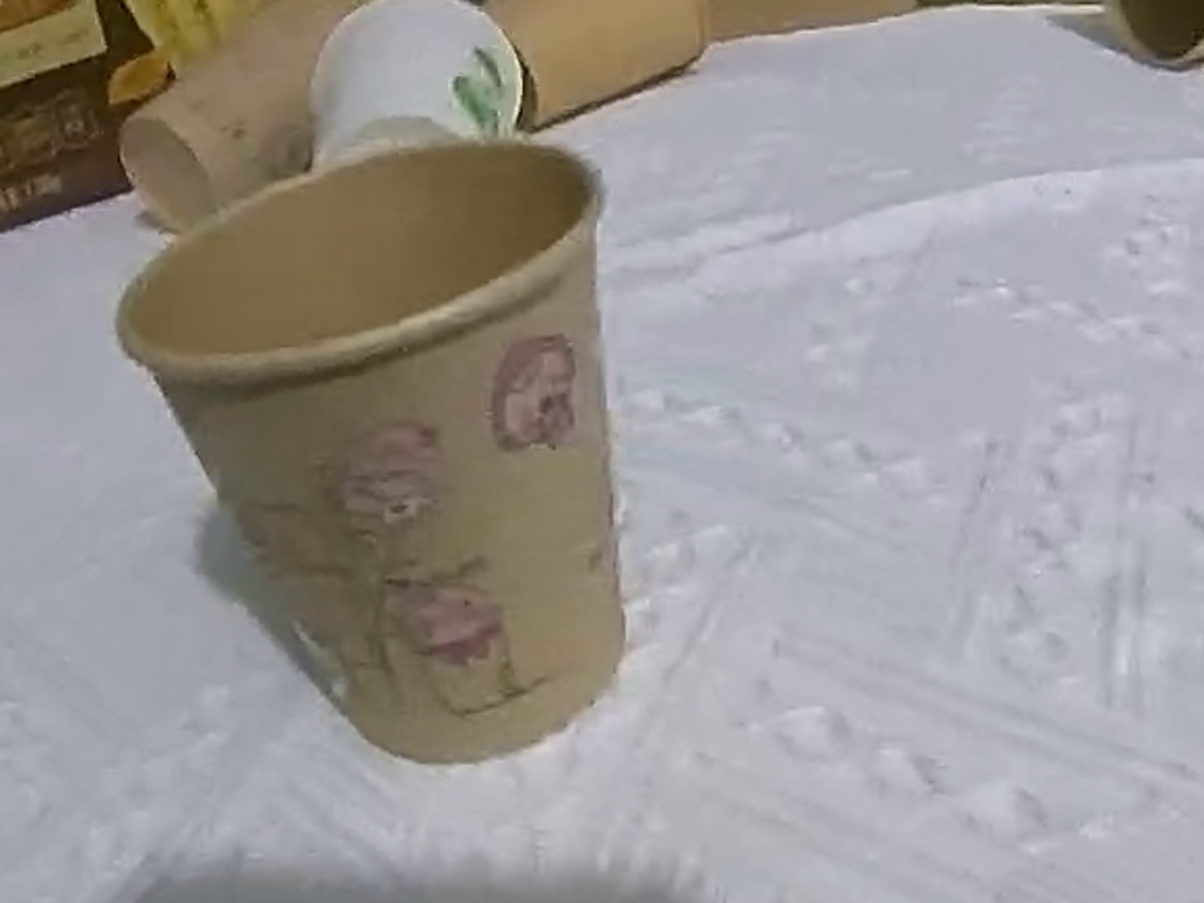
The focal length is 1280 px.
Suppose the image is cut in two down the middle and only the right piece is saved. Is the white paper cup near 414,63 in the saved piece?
no
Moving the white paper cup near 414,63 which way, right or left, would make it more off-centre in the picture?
left
